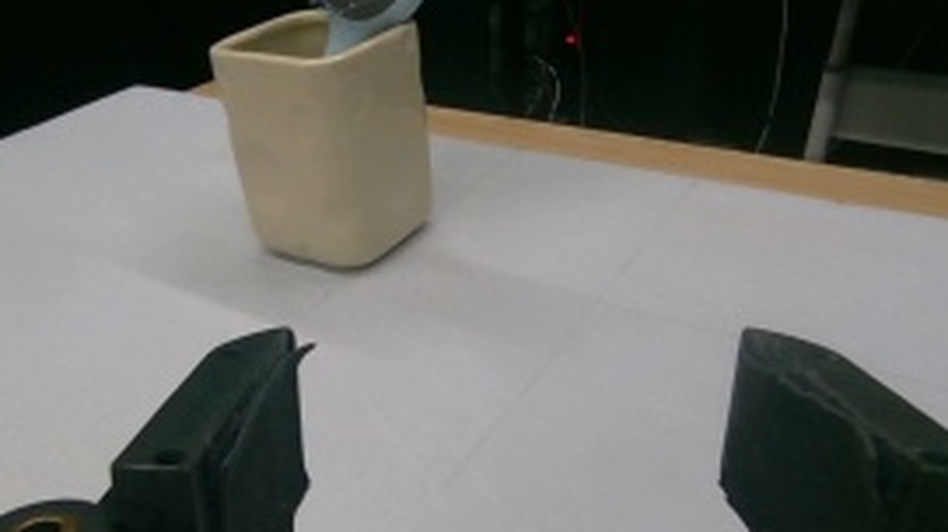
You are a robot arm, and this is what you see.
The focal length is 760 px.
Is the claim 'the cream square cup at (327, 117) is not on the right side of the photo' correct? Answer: Yes.
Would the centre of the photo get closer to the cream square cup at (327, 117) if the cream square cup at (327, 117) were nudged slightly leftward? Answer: No.
